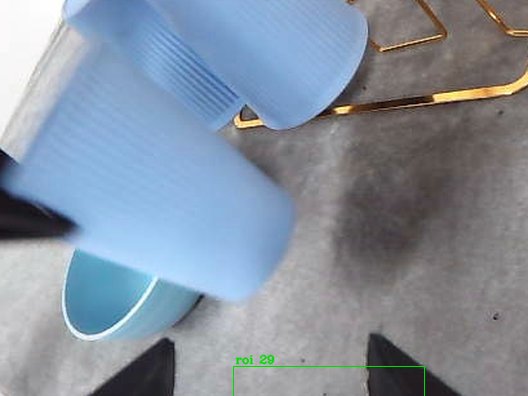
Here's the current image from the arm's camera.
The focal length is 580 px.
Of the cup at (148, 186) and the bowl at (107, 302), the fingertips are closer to the cup.
